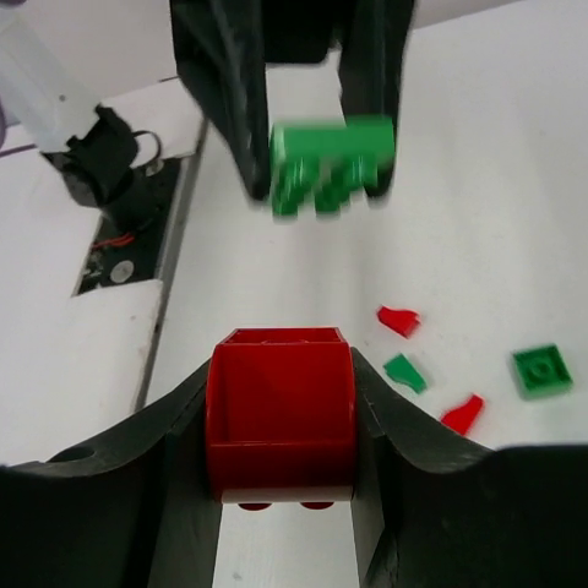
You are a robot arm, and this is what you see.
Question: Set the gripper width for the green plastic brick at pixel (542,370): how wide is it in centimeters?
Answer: 3.3

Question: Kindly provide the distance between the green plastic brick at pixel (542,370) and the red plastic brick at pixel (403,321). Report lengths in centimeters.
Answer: 11.1

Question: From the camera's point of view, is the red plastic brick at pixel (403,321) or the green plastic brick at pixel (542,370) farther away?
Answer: red plastic brick

